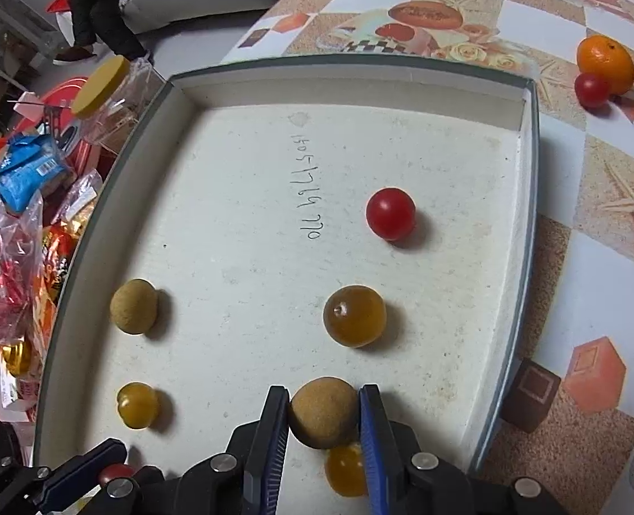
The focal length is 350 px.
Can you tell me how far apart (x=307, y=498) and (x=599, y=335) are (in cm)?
13.7

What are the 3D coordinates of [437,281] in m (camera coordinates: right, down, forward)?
(0.047, 0.008, 0.129)

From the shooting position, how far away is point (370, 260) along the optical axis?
0.140m

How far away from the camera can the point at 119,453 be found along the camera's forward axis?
134 millimetres

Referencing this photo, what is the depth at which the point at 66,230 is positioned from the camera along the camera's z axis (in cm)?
40.7

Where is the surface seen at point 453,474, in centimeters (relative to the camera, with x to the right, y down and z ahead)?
(3.3, 5.0, 6.5)

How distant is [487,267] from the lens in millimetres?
125

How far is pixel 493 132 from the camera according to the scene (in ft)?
0.475

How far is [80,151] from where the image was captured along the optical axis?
50.8 cm

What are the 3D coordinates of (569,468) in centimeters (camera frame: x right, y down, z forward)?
(10.0, 7.7, 8.8)

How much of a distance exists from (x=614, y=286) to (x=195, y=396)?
193 millimetres

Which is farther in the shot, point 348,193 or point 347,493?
point 348,193

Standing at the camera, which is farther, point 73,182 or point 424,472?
point 73,182

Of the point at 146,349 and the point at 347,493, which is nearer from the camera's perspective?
the point at 347,493

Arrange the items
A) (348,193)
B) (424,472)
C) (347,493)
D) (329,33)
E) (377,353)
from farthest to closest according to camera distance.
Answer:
(329,33) → (348,193) → (377,353) → (347,493) → (424,472)

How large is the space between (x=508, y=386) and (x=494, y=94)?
0.125 meters

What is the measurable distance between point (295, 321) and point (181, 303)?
0.062 m

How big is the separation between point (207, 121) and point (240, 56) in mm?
74

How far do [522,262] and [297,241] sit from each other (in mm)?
93

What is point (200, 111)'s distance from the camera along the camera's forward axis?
8.44 inches

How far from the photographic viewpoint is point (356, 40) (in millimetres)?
199

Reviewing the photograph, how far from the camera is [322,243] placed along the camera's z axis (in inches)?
5.84

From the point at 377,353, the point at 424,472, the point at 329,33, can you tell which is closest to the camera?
the point at 424,472
